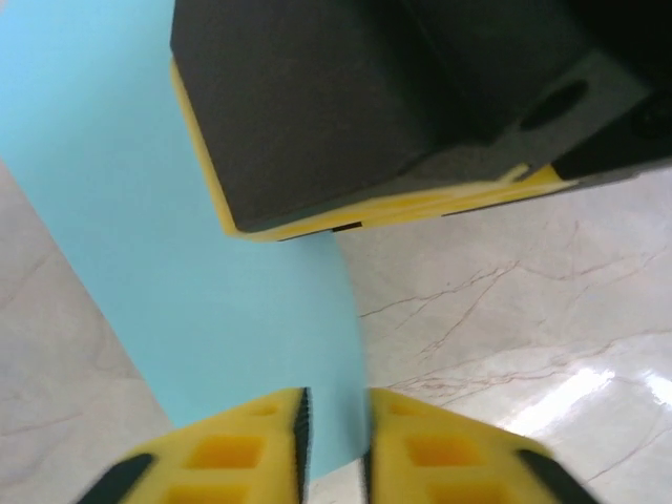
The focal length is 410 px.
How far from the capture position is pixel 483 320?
13.8 centimetres

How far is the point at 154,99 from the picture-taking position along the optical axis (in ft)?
0.503

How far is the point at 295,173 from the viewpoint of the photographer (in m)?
0.049

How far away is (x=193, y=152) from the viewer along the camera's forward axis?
0.151 m

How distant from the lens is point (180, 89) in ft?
0.221

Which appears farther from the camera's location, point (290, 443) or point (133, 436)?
point (133, 436)

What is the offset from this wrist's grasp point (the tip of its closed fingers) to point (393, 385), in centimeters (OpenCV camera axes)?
(2.1, 1.0, 4.6)

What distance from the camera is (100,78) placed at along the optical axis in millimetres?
156

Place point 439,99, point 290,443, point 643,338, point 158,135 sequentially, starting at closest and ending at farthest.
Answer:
point 439,99, point 290,443, point 643,338, point 158,135

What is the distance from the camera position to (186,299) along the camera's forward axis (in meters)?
0.148

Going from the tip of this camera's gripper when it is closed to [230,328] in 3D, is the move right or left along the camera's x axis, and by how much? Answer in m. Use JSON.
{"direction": "left", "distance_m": 0.036}

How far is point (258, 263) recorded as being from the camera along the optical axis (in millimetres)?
146

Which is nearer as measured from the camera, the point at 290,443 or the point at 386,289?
the point at 290,443

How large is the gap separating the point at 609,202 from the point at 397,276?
75mm

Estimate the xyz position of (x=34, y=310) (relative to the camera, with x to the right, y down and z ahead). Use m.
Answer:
(-0.111, 0.021, 0.153)

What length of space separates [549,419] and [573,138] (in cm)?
12.1

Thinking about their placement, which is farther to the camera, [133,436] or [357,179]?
[133,436]

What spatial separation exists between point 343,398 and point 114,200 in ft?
0.362

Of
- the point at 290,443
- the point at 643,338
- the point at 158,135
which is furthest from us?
the point at 158,135

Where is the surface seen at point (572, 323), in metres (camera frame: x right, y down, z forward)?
(0.080, 0.023, 0.135)

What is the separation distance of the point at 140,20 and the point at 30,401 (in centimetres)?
14.9

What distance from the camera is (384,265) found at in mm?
142

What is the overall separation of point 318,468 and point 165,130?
133 millimetres

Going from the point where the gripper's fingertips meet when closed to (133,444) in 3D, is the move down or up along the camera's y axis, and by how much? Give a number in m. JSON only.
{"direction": "down", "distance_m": 0.033}

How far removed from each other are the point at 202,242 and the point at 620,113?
13.1cm

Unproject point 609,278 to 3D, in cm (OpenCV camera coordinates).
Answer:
(9.2, 0.8, 13.5)

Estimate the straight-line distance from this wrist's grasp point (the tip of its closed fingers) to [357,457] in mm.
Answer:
56
